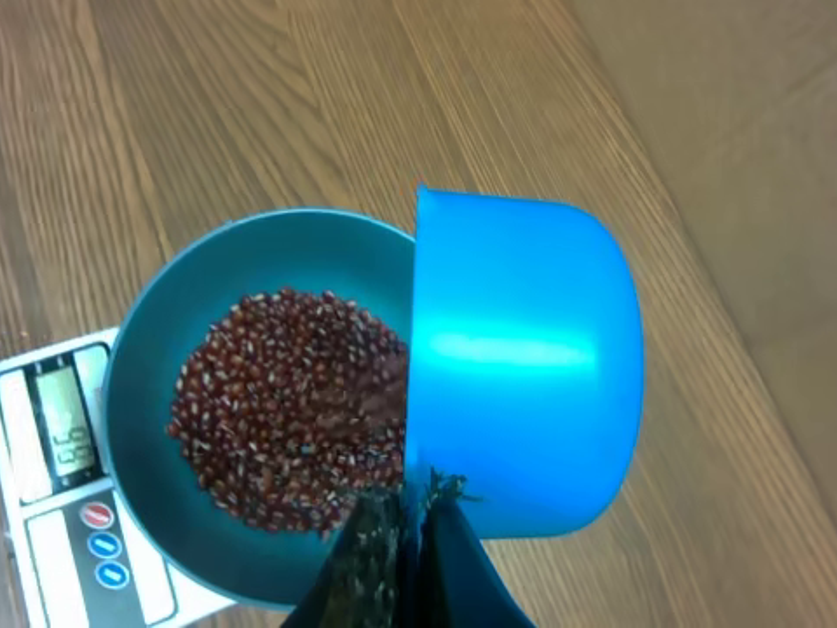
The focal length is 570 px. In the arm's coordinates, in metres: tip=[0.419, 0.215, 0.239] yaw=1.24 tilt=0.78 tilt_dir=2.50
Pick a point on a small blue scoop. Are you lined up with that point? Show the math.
Small blue scoop: pixel (525, 389)
Spot straight below the gripper: (304, 499)
Offset right in the image ≈ 0.015 m
Offset up in the image ≈ 0.022 m
Image right, in the arm's axes = (cos(yaw), sin(yaw)) = (cos(1.24), sin(1.24)) = (0.325, 0.946)
Image up, in the arm's axes = (-sin(yaw), cos(yaw)) = (-0.946, 0.325)
Move = offset right × image right + offset up × image up = 0.015 × (0.325, 0.946) + 0.022 × (-0.946, 0.325) = (-0.016, 0.021) m
New position = tip + move = (0.419, 0.215) + (-0.016, 0.021) = (0.403, 0.236) m
Distance to move = √((-0.016)² + 0.021²) = 0.026 m
Lined up (within 0.02 m)? 0.026 ≥ 0.02, so no
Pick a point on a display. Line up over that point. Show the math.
Display: pixel (56, 384)
Spot straight below the gripper: (304, 499)
Offset right in the image ≈ -0.124 m
Offset up in the image ≈ 0.054 m
Image right, in the arm's axes = (cos(yaw), sin(yaw)) = (cos(1.24), sin(1.24)) = (0.325, 0.946)
Image up, in the arm's axes = (-sin(yaw), cos(yaw)) = (-0.946, 0.325)
Move = offset right × image right + offset up × image up = -0.124 × (0.325, 0.946) + 0.054 × (-0.946, 0.325) = (-0.091, -0.100) m
New position = tip + move = (0.419, 0.215) + (-0.091, -0.100) = (0.328, 0.115) m
Distance to move = √((-0.091)² + (-0.100)²) = 0.135 m
Lined up already (within 0.02 m)? 0.135 ≥ 0.02, so no
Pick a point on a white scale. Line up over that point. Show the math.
White scale: pixel (100, 581)
Spot straight below the gripper: (304, 499)
Offset right in the image ≈ -0.089 m
Offset up in the image ≈ -0.038 m
Image right, in the arm's axes = (cos(yaw), sin(yaw)) = (cos(1.24), sin(1.24)) = (0.325, 0.946)
Image up, in the arm's axes = (-sin(yaw), cos(yaw)) = (-0.946, 0.325)
Move = offset right × image right + offset up × image up = -0.089 × (0.325, 0.946) + (-0.038) × (-0.946, 0.325) = (0.007, -0.097) m
New position = tip + move = (0.419, 0.215) + (0.007, -0.097) = (0.426, 0.118) m
Distance to move = √(0.007² + (-0.097)²) = 0.097 m
Lined up already (within 0.02 m)? 0.097 ≥ 0.02, so no
